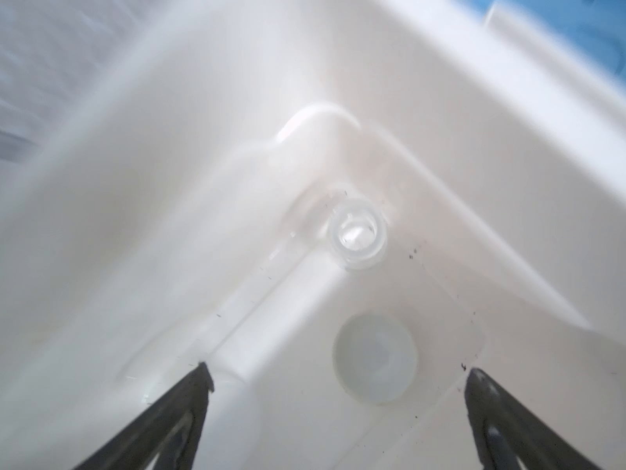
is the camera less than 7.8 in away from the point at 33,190 yes
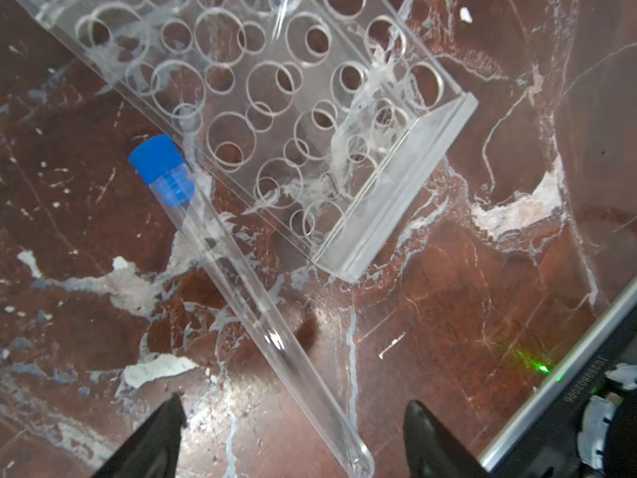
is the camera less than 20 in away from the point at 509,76 yes
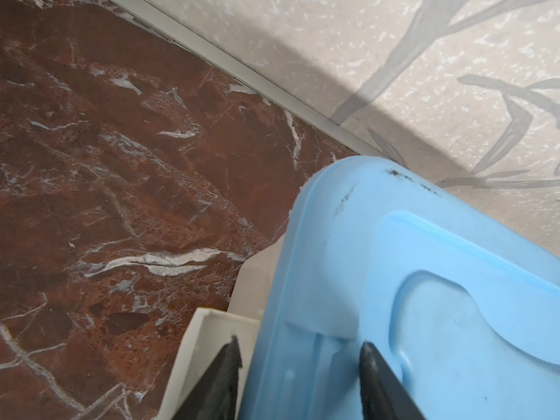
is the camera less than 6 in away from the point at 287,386 yes
